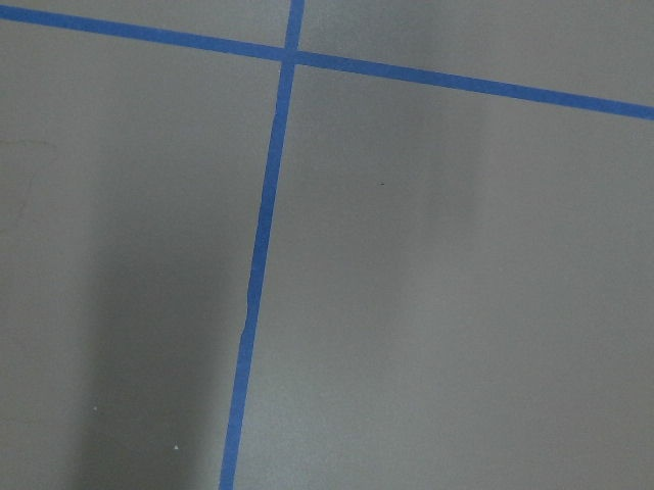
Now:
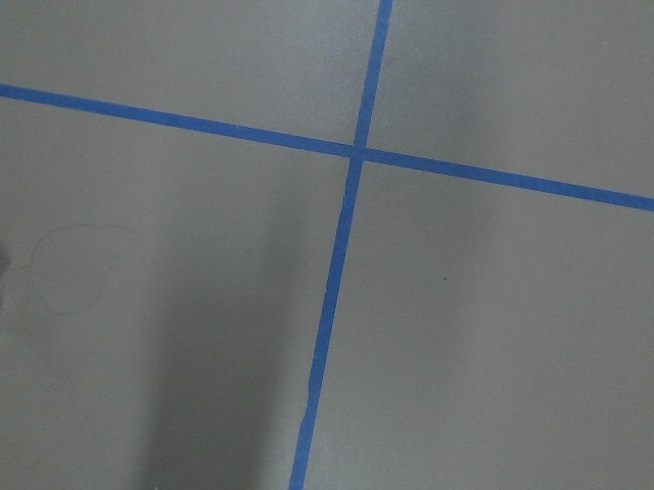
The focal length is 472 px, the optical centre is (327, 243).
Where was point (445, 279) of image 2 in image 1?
[383, 185]
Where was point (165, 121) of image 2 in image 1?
[79, 26]
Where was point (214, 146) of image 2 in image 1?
[134, 52]
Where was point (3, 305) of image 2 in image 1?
out of view
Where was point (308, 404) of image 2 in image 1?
[247, 317]
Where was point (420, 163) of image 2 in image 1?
[355, 66]
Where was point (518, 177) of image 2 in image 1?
[456, 77]
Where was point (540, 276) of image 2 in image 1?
[479, 178]
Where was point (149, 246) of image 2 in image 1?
[71, 161]
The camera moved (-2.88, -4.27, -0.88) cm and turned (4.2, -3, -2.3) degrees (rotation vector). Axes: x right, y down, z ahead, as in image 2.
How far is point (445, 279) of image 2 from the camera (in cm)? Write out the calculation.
Same point in image 1: (383, 185)
Lens distortion: small
Without the rotation = (383, 185) rotated by (-4.2, 3, 2.3) degrees = (409, 222)
Shift in y = 222 − 279 = -57 px
Pixels from centre = 222 − 243 = -21 px
Depth = (focal length × move down − pixels from centre × move ahead) / shift = (472 × (-4.27) − (-21) × (-0.88)) / (-57) = (-2015.44 − 18.48) / (-57) = -2033.92 / (-57) = 35.7 cm
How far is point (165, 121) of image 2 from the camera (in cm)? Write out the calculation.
Same point in image 1: (79, 26)
Lens distortion: small
Without the rotation = (79, 26) rotated by (-4.2, 3, 2.3) degrees = (124, 63)
Shift in y = 63 − 121 = -58 px
Pixels from centre = 63 − 243 = -180 px
Depth = (focal length × move down − pixels from centre × move ahead) / shift = (472 × (-4.27) − (-180) × (-0.88)) / (-58) = (-2015.44 − 158.4) / (-58) = -2173.84 / (-58) = 37.5 cm
